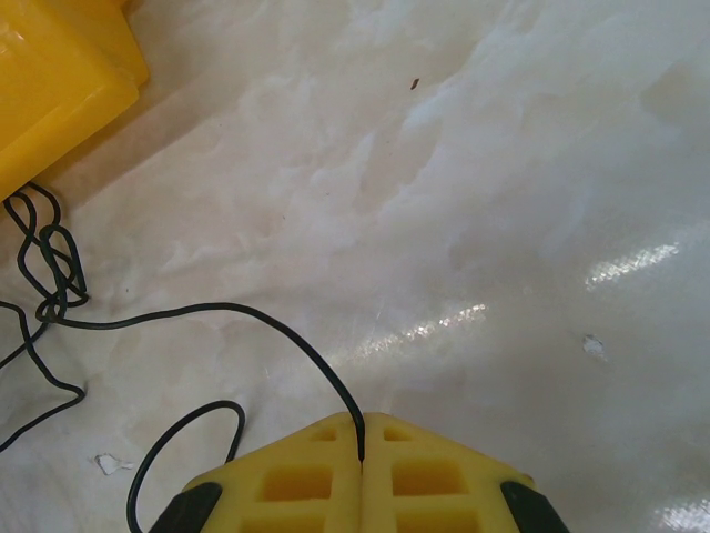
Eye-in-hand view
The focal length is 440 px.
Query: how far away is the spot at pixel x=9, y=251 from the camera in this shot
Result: 16.7 centimetres
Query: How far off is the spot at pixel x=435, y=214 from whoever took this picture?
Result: 11.2 centimetres
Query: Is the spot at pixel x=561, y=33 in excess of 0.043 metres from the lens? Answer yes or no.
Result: yes
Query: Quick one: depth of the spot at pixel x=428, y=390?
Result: 11.1 centimetres
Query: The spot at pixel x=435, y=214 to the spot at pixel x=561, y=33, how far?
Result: 5.2 centimetres
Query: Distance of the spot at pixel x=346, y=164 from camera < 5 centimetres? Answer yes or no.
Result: no
